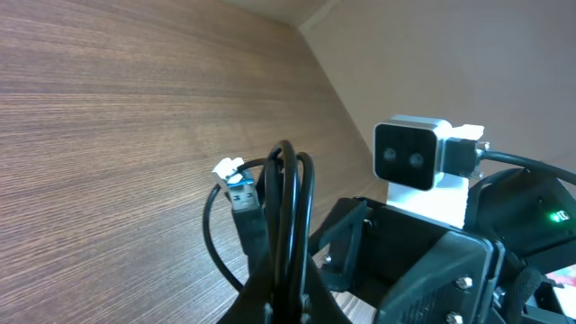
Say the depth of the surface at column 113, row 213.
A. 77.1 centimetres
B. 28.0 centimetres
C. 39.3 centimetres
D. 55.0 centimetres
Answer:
B
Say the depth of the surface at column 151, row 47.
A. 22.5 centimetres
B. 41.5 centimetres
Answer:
B
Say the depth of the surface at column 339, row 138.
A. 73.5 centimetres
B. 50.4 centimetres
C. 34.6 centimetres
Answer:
A
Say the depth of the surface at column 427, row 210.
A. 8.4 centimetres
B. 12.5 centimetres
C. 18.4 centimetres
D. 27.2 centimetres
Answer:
C
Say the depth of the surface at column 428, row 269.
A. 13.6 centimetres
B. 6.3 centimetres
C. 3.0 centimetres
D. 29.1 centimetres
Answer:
A
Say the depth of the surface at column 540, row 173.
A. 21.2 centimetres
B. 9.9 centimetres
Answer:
A
